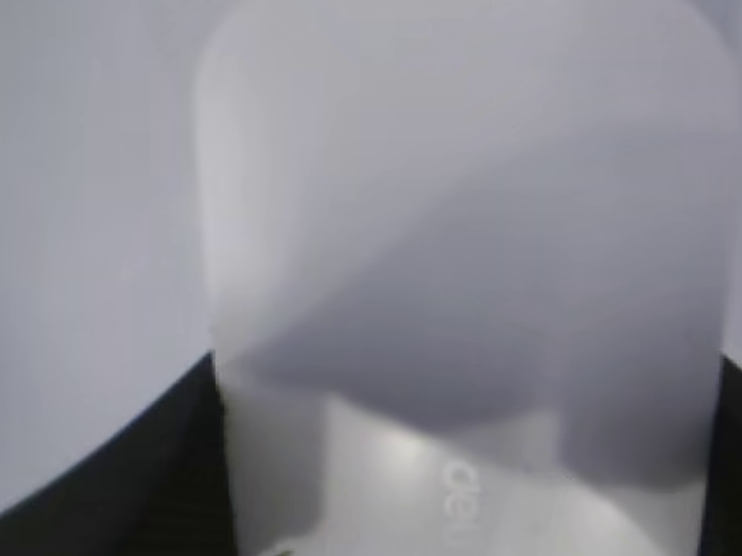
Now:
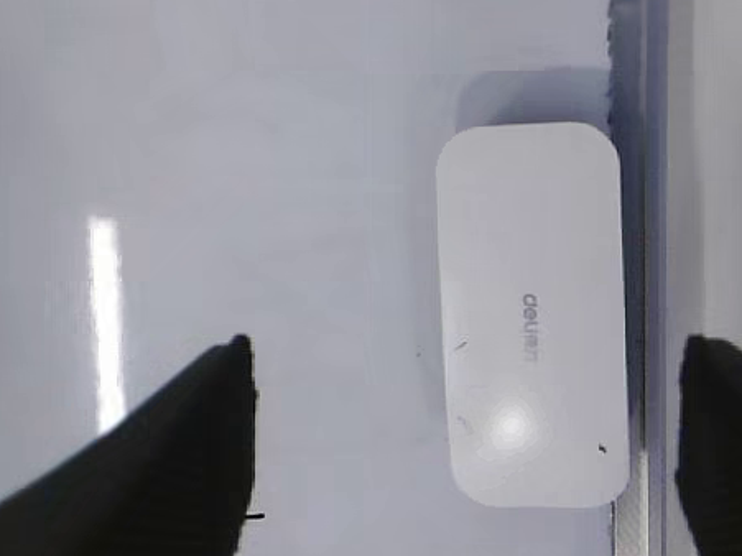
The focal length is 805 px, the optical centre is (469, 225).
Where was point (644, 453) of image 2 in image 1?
out of view
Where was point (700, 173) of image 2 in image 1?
out of view
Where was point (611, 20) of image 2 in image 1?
out of view
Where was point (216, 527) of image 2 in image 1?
on the gripper
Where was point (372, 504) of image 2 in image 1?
out of view
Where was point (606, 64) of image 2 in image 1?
out of view
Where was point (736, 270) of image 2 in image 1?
out of view
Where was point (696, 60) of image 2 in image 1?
out of view
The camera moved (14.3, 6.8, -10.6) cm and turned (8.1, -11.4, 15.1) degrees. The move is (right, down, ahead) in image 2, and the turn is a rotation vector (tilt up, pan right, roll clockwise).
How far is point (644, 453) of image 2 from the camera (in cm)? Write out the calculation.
Match in image 1: out of view, so can't triangulate
Depth ≈ 30.5 cm
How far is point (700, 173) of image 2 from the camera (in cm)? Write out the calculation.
Match in image 1: out of view, so can't triangulate
Depth ≈ 29.3 cm
